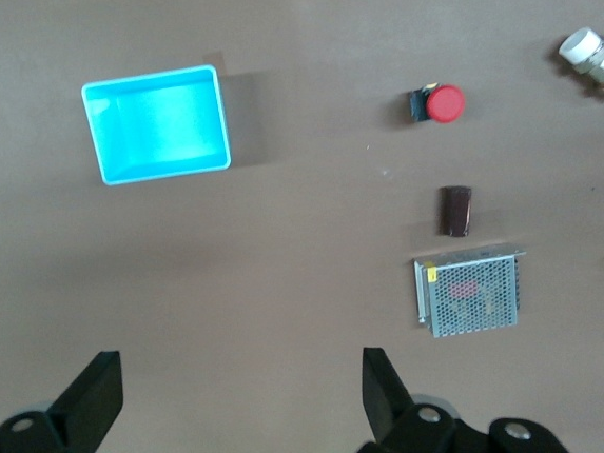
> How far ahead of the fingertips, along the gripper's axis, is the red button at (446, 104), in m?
0.272 m
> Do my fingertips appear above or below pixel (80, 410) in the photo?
Above
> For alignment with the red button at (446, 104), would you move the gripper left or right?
Right
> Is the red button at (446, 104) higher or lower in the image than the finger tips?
Higher
